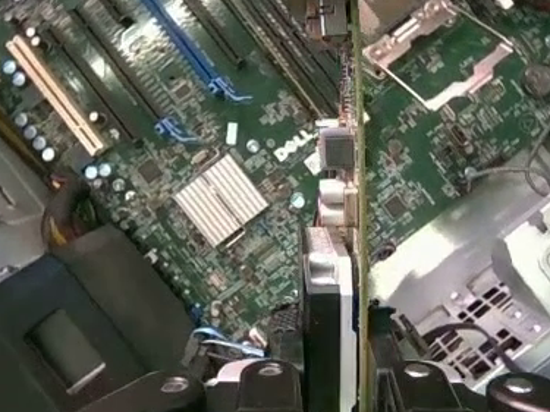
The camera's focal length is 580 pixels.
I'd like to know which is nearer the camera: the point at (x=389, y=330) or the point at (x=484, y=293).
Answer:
The point at (x=389, y=330).
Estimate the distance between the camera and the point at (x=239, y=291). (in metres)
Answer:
0.379 m.
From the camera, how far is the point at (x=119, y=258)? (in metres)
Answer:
0.319 m.
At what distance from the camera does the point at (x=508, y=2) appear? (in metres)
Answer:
0.340 m.
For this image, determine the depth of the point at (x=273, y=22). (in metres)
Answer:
0.358 m.
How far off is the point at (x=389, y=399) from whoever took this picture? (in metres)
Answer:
0.109 m.
